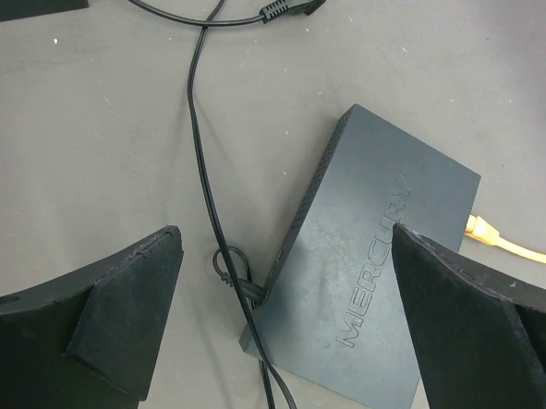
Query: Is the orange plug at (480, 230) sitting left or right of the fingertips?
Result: Right, no doubt.
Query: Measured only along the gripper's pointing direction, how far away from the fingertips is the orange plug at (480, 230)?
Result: 5.3 cm.
